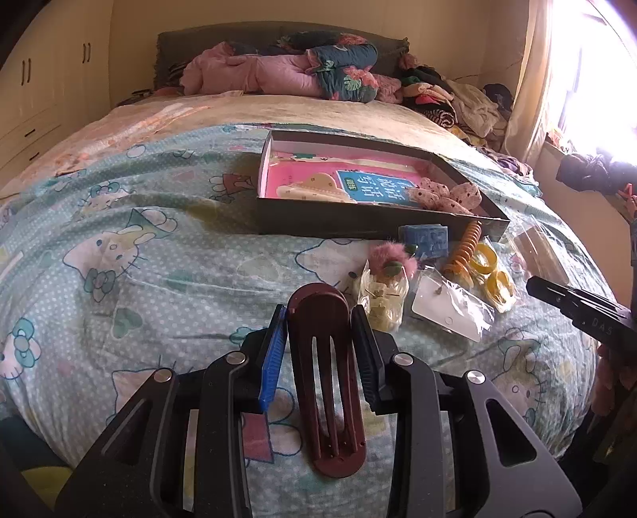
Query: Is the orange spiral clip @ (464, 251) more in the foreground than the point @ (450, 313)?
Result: No.
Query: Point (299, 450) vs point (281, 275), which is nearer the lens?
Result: Point (299, 450).
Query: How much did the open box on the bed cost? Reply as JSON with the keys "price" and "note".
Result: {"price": null, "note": "The photo doesn't show what the box cost, so I can't tell."}
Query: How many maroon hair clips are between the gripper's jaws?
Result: One
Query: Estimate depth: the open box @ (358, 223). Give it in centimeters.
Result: 21.0 centimetres.
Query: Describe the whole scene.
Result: A bed with a patterned sheet holds an open box and several small accessories, some of them in clear packets. Black gripper jaws reach in from the bottom with a maroon clip between them. Behind are piles of clothes, a grey headboard, pale cupboards and a bright window.
